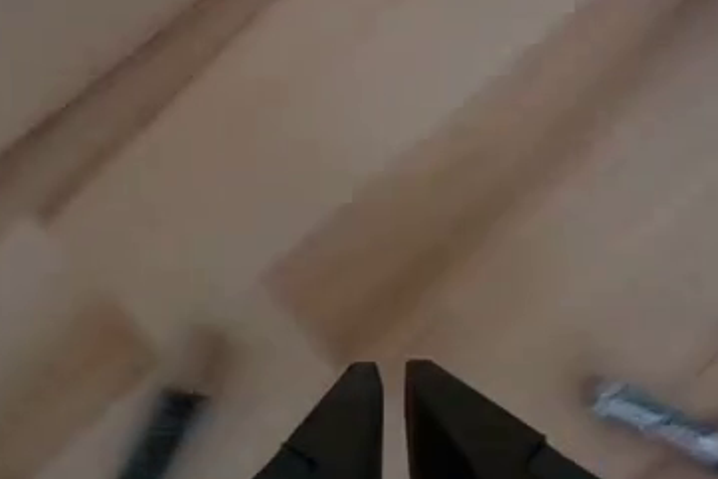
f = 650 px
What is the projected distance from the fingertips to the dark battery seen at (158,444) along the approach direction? Moving straight along its axis, the tool tip reaches the level of the dark battery seen at (158,444) after 3.3 cm.
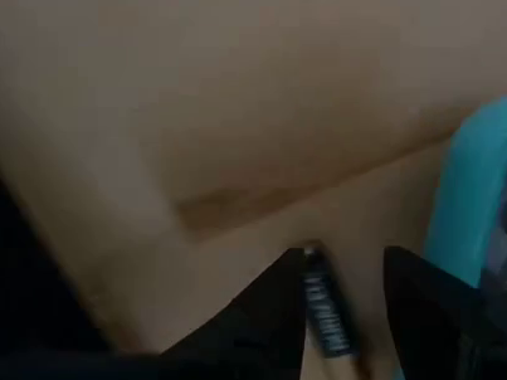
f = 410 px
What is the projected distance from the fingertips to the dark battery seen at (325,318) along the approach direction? Moving straight along its axis, the tool tip reaches the level of the dark battery seen at (325,318) after 1.3 cm.
